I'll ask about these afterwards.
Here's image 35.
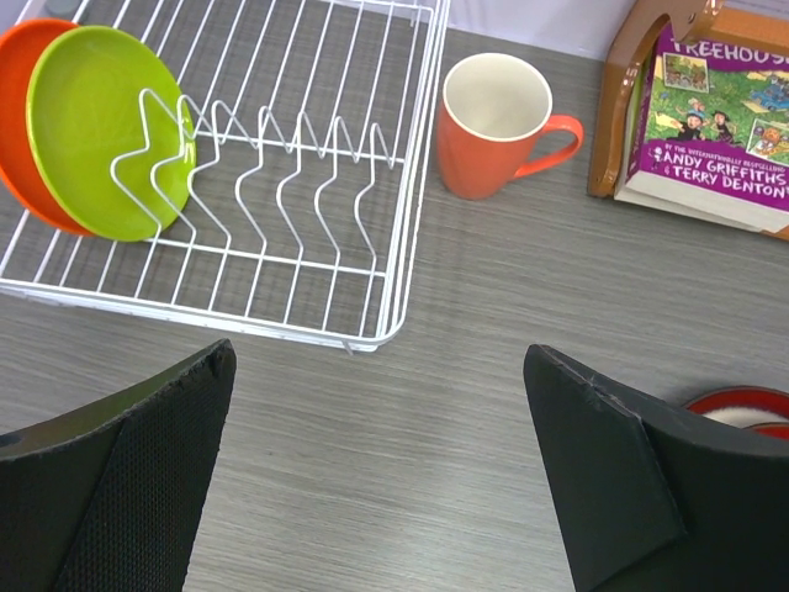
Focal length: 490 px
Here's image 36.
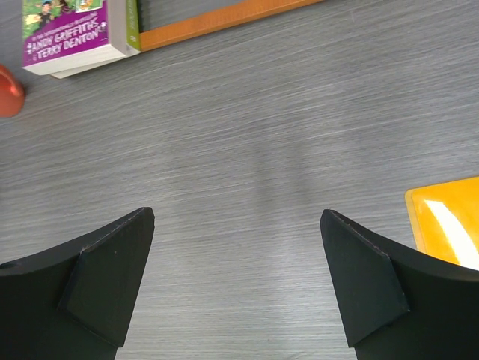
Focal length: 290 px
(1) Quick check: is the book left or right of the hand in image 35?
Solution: right
